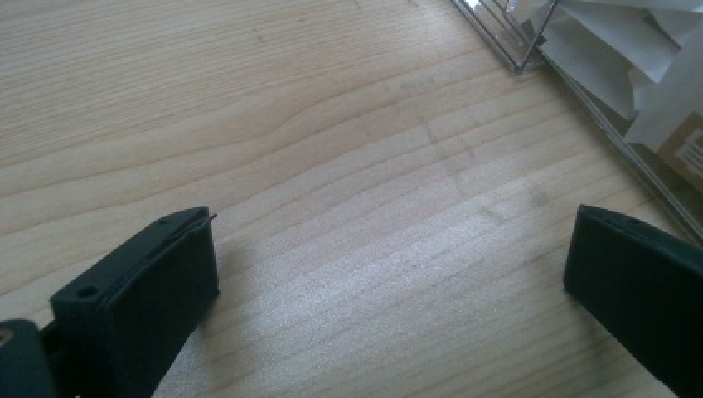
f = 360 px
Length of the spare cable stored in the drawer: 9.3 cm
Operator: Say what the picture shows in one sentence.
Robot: Two dark gripper fingers are open above a pale wood-grain surface, with a metal-edged holder containing white papers or packets at the top right.
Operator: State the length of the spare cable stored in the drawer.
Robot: 9.3 cm
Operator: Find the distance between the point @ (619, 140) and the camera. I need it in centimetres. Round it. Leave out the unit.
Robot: 12
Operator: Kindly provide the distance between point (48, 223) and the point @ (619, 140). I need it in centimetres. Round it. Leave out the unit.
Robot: 19
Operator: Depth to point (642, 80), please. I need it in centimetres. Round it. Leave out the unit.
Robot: 11
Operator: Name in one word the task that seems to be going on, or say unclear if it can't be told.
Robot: Unclear
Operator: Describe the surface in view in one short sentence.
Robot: It is a light wood-grain surface with a few faint smudges.
